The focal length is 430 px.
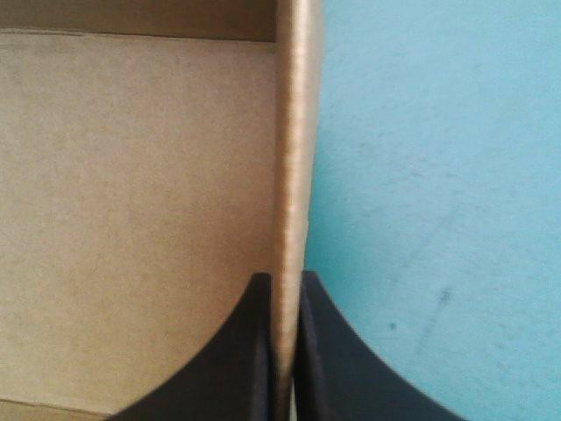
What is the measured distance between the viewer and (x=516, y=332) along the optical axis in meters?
0.27

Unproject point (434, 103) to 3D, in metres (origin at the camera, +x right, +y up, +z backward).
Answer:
(0.100, 0.056, -0.281)

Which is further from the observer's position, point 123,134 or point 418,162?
point 418,162

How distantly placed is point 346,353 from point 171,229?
0.389 ft

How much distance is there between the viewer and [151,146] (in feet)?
0.59

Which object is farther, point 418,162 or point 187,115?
point 418,162

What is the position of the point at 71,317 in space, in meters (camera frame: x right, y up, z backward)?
(-0.092, -0.056, -0.193)

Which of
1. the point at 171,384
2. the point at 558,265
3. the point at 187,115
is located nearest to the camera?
the point at 171,384

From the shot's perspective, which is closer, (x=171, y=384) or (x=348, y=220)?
(x=171, y=384)

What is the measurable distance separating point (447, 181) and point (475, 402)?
140 mm

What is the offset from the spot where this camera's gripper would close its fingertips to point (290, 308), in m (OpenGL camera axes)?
(0.001, 0.006, 0.027)

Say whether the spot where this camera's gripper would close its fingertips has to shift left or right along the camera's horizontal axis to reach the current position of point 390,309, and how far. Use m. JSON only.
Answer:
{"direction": "right", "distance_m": 0.070}

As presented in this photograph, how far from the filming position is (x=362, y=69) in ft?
0.93

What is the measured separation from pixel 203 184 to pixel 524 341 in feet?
0.75

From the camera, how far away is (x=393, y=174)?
28.3cm

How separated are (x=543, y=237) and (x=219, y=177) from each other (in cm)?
21.5

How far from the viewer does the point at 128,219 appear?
184 millimetres

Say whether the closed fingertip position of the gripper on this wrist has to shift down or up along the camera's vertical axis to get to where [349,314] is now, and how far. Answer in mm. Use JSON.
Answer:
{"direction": "down", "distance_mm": 49}

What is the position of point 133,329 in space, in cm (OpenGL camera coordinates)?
(-6.4, -6.1, -19.1)

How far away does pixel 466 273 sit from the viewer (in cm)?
27.7

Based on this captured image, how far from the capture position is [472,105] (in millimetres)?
279

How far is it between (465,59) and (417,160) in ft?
0.23

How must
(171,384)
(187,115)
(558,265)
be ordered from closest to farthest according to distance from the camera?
(171,384)
(187,115)
(558,265)

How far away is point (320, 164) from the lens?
28.7cm

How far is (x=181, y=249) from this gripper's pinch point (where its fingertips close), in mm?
75

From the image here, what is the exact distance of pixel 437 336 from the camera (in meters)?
0.28
